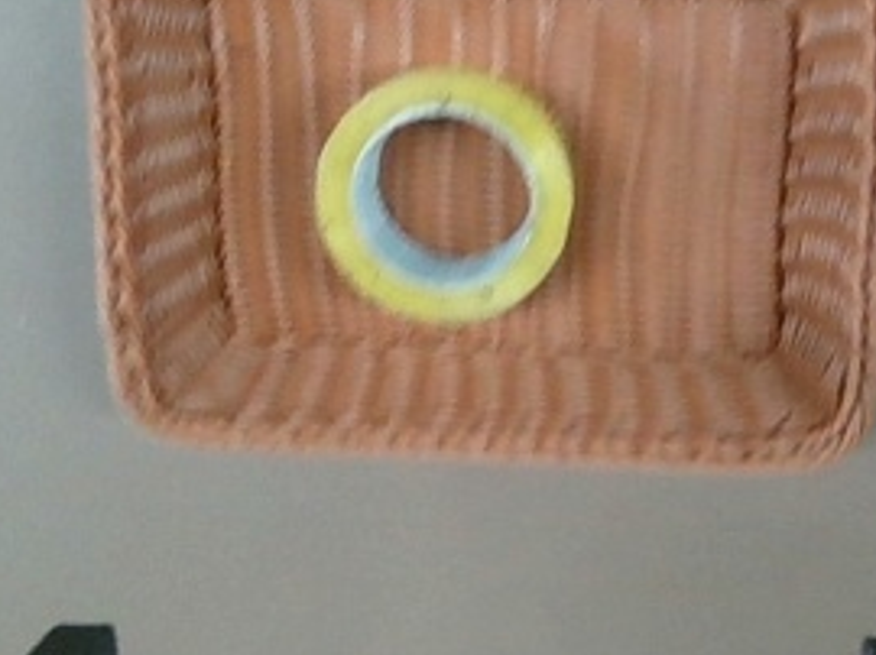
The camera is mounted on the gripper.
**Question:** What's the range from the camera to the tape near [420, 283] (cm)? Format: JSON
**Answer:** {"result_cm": 57.7}

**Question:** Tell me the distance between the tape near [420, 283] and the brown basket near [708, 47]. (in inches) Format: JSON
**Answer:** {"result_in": 6.8}

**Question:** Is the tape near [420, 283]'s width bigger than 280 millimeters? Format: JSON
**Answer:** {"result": false}

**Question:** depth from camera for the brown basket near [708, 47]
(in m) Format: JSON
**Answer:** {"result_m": 0.587}

